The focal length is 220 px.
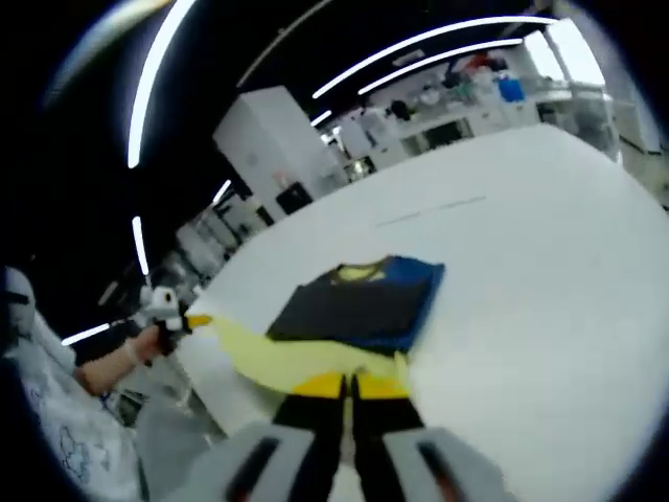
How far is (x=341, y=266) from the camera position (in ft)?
1.595

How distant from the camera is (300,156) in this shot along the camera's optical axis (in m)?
2.708

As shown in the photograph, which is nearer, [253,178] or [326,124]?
[253,178]

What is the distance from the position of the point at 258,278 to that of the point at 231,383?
49.0 cm

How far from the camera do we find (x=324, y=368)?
25.5cm

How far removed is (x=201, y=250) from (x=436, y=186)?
628.5 centimetres

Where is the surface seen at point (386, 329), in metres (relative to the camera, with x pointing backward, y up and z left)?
(-0.269, -0.076, -0.053)

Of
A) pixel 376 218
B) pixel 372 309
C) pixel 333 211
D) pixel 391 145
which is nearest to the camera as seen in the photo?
pixel 372 309

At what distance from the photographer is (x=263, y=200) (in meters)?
3.138

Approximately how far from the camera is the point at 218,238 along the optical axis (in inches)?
219.69

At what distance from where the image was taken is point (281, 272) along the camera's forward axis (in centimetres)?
71.0

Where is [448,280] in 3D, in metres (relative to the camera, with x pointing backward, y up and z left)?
(-0.292, -0.015, -0.151)

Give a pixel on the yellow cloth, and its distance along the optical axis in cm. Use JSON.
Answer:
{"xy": [277, 357], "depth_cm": 30.2}

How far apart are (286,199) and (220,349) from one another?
253.8 cm

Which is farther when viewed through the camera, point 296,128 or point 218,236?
point 218,236

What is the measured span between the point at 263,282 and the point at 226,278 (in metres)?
0.714

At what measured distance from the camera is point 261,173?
2807 millimetres

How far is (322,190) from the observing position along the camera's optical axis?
2912 millimetres
